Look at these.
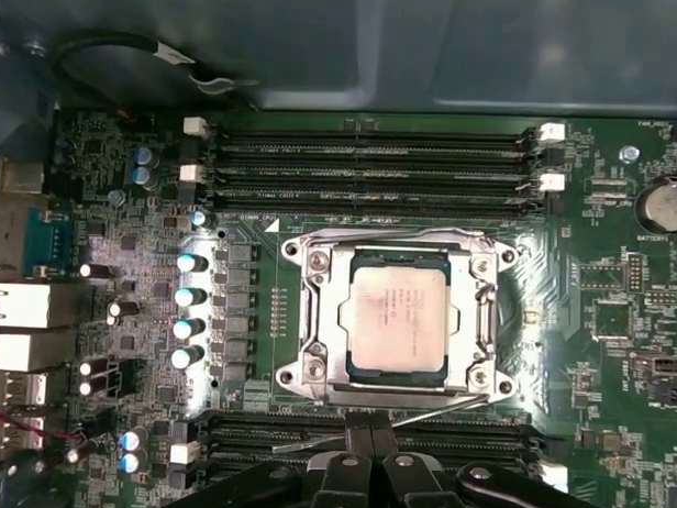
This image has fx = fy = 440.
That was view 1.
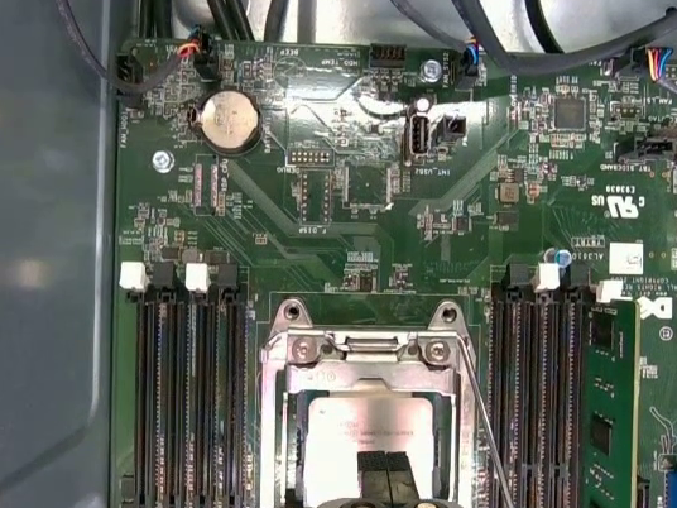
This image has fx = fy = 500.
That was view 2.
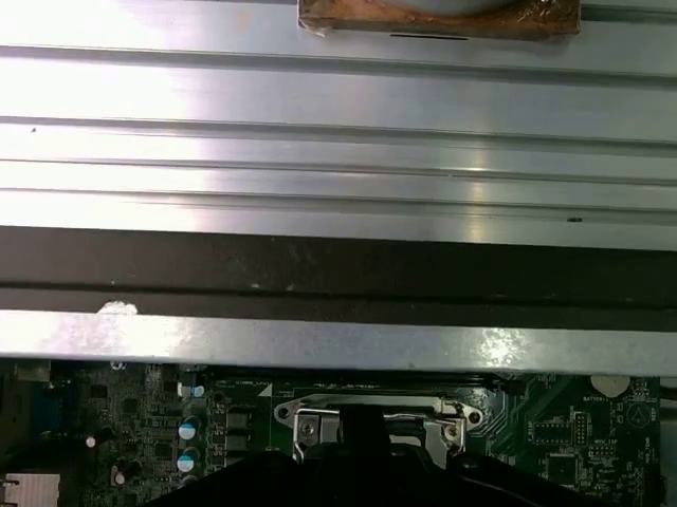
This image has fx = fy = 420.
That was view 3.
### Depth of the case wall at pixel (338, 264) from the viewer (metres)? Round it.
~0.06 m

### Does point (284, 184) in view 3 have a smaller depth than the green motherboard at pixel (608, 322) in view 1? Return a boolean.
False

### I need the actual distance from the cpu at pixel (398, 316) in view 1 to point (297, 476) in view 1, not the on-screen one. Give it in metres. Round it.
~0.09 m

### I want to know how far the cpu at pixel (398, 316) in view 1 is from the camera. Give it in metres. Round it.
~0.18 m

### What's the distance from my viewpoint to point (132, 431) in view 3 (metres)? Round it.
~0.20 m

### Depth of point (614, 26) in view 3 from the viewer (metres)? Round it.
~0.24 m

